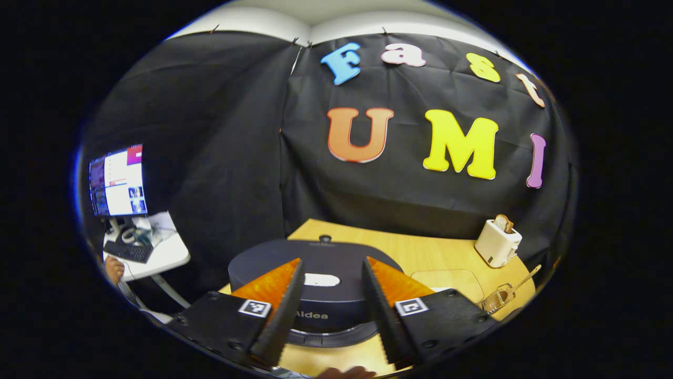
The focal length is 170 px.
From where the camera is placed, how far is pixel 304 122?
0.752 metres

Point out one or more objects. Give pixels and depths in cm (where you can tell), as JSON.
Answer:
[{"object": "monitor", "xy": [118, 181]}, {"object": "white button", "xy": [322, 280]}, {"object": "keyboard", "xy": [142, 252]}, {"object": "dark grey rice cooker", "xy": [328, 302], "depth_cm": 11.3}]

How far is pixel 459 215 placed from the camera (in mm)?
551

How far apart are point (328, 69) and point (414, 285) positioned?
0.983 m

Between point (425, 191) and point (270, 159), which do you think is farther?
point (270, 159)

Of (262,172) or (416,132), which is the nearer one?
(416,132)

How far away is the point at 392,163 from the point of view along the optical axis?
622mm

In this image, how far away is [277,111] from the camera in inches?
30.02

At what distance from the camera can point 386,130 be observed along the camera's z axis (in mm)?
607

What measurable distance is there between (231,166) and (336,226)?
1.977ft

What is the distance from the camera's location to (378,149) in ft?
2.086

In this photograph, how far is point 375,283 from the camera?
3.77 inches

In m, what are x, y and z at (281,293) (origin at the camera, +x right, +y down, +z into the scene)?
(-0.032, 0.070, 0.079)

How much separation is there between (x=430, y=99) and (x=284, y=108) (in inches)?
28.50

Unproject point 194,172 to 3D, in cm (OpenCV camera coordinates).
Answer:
(-63.9, -9.8, 55.8)

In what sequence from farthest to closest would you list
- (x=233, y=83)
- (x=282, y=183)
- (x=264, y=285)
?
(x=282, y=183) > (x=233, y=83) > (x=264, y=285)

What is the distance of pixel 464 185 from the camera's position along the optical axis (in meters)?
0.508

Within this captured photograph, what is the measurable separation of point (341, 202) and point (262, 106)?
686mm
